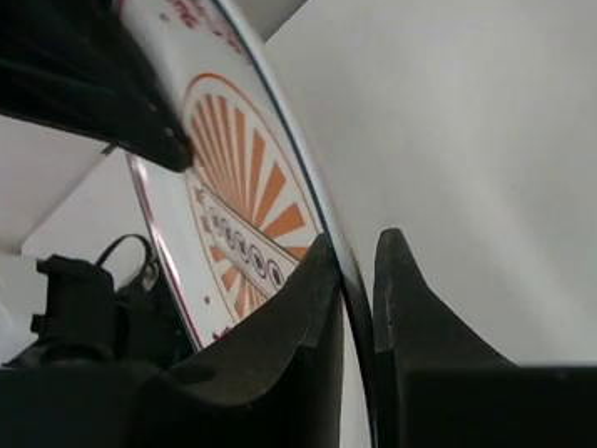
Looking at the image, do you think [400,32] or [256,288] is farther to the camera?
[400,32]

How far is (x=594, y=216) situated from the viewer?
387 mm

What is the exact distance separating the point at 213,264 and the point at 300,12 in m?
0.47

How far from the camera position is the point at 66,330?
1.700 ft

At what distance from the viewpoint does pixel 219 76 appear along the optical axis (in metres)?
0.19

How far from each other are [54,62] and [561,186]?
12.20 inches

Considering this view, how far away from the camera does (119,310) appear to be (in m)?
0.58

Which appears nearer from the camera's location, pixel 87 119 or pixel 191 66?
pixel 191 66

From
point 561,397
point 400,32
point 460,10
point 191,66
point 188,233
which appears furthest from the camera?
point 400,32

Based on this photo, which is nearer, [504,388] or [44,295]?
[504,388]

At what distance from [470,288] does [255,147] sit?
0.923ft

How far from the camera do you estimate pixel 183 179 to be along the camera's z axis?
0.25 metres

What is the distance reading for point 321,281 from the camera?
0.11 meters

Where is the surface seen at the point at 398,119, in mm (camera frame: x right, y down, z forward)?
(81, -84, 525)

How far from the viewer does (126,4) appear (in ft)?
0.71

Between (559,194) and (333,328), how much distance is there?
356mm

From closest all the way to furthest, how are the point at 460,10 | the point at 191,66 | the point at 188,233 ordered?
the point at 191,66
the point at 188,233
the point at 460,10

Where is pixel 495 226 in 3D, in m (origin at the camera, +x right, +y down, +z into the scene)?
(0.132, 0.002, 0.434)

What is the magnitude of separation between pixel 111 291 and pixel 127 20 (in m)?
0.37

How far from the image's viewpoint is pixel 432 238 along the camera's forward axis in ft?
1.53

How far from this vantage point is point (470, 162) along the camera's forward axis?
0.46 meters

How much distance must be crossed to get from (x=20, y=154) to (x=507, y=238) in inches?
23.44

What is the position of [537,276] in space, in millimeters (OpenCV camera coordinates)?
(149, 34, 402)
